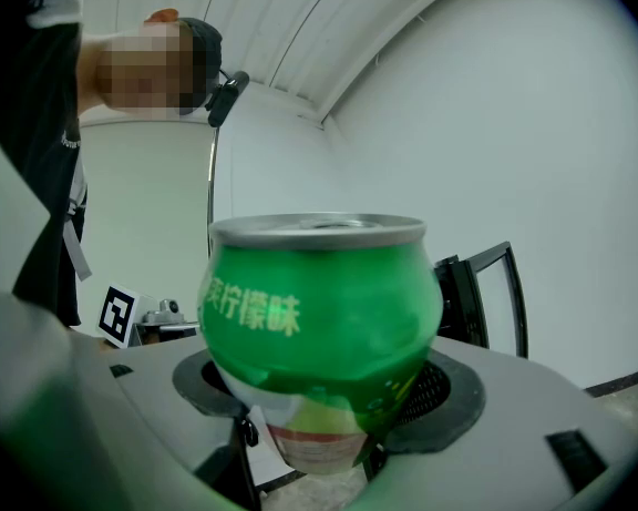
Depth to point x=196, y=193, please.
About 0.946 m.
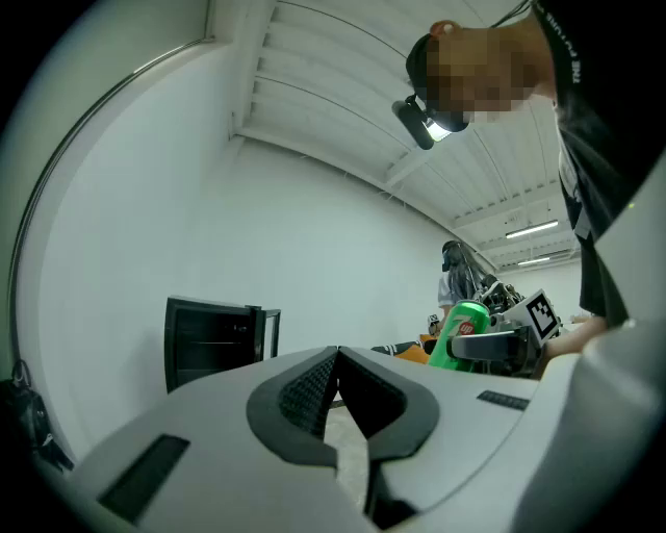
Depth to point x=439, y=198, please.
About 2.291 m.
